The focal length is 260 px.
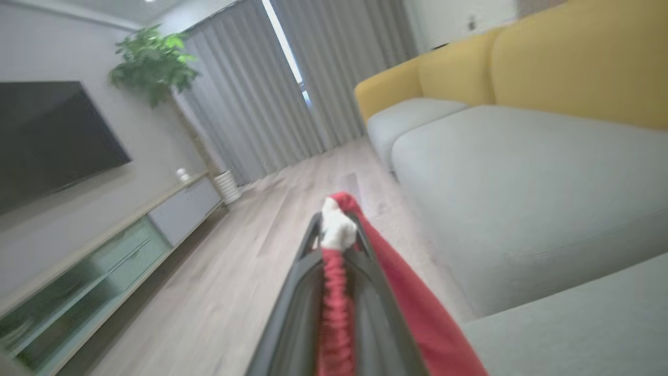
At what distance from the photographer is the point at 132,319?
151.7cm

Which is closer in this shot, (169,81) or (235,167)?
(169,81)

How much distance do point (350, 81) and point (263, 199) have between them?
1.850 metres

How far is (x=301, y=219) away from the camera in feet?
6.003

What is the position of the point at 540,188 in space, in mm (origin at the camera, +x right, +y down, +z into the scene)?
(448, -24, 541)

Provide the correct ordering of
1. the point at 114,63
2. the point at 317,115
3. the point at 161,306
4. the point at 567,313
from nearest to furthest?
the point at 567,313 < the point at 161,306 < the point at 114,63 < the point at 317,115

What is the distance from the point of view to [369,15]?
294.5cm

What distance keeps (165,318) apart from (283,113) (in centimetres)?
270.0

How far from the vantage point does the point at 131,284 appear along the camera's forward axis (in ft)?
5.013

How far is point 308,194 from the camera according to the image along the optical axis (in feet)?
7.420

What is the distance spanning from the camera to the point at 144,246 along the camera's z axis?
5.542 feet

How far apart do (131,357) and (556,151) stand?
1875 mm

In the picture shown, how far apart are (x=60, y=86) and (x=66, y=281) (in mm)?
1395

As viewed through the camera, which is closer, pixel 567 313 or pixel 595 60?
pixel 567 313

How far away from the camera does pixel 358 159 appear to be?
8.490 feet

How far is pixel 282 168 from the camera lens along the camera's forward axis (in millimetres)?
3663

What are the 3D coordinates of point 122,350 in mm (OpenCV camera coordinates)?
(-1107, 787, 1276)

